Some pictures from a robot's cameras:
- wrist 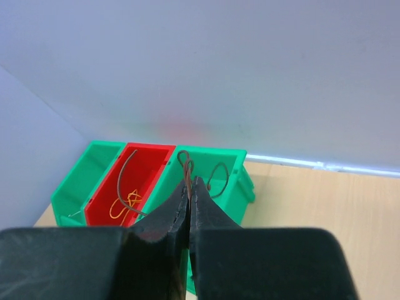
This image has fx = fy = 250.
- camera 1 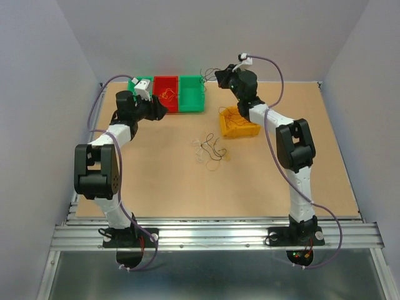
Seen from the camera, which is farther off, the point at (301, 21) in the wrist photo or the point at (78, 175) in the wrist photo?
The point at (78, 175) in the wrist photo
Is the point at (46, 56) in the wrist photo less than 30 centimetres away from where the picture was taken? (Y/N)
N
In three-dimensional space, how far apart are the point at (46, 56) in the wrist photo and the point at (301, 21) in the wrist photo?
45 centimetres
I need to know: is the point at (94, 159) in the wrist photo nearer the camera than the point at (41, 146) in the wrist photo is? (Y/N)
Y
